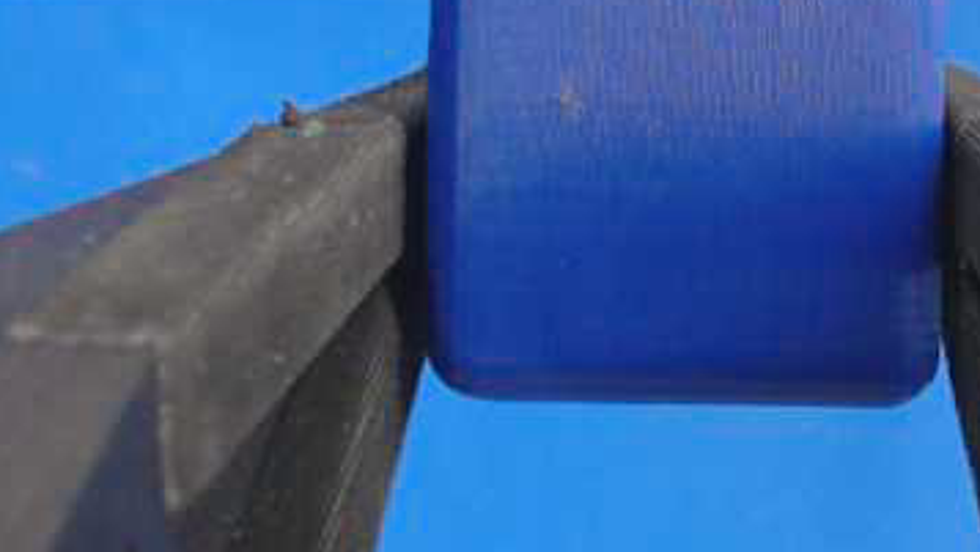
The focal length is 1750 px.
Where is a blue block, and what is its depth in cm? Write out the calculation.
Position in the image: (687, 89)
Opposite edges: (430, 145), (941, 153)
Size in pixels = sqrt((941 - 430)^2 + (153 - 145)^2) = 511 px
Actual size ≈ 4.2 cm
Distance = focal length * actual size / size in pixels = 1750 * 4.2 / 511 = 14.4 cm
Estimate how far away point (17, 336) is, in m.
0.10
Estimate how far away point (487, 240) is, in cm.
14.3
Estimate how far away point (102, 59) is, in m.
0.39
